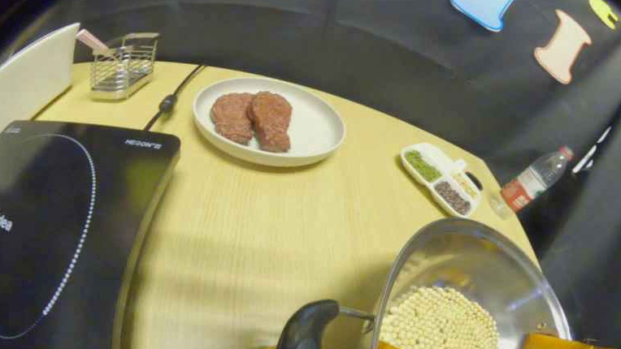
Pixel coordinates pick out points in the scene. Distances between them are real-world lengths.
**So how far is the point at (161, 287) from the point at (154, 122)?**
Straight line: 21.6 cm.

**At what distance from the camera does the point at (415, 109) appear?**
The point at (415, 109) sits about 59.4 cm away.

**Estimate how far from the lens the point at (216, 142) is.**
Around 27.2 cm.

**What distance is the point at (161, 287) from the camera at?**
Looks like 15.9 cm.

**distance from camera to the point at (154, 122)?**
27.0 cm or so.

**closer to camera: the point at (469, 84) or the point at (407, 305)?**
The point at (407, 305), I think.

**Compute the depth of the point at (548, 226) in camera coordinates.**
It's about 50.1 cm away.

